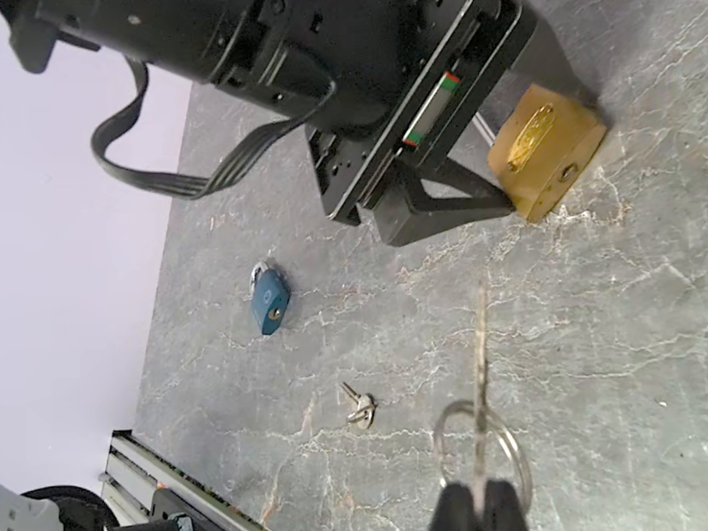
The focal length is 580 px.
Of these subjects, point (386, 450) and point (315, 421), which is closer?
point (386, 450)

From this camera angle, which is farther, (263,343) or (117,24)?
(263,343)

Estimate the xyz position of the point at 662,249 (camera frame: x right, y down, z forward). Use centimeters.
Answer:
(12.6, -0.6, 21.6)

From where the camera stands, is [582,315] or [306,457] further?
[306,457]

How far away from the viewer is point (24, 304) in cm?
79.0

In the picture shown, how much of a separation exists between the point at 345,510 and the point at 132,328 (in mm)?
530

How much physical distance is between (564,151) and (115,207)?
2.289ft

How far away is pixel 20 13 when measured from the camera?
0.173 m

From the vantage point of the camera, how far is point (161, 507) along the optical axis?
63.9cm

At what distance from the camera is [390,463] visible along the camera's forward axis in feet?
1.158

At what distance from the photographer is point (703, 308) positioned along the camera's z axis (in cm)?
20.1

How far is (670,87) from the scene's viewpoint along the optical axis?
0.715 ft

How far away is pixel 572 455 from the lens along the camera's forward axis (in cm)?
24.5

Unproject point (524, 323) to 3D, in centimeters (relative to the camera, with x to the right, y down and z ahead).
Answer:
(8.4, 2.6, 27.6)

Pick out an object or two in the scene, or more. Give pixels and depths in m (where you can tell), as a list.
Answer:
- blue padlock (269, 301): 0.491 m
- round key ring (521, 463)

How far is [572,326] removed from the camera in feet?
0.823

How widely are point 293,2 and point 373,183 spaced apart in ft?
0.239

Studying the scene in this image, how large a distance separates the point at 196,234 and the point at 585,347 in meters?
0.540
